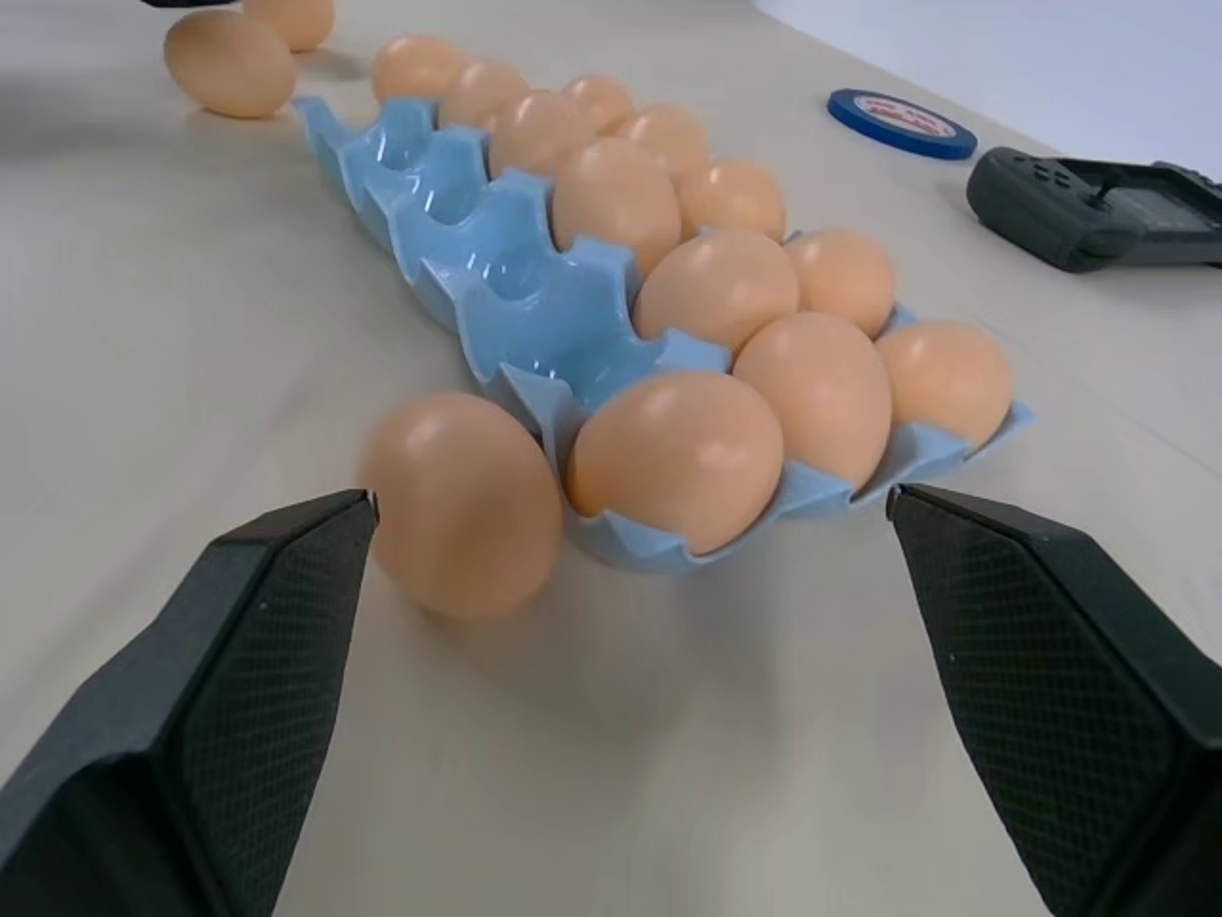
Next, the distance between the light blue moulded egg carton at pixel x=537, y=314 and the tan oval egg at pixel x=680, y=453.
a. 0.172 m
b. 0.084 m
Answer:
b.
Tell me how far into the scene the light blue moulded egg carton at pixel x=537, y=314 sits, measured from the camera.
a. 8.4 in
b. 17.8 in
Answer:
a.
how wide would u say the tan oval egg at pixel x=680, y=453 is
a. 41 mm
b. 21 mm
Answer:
a.
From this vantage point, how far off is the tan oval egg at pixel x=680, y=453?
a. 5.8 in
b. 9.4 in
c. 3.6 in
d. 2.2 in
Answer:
a.
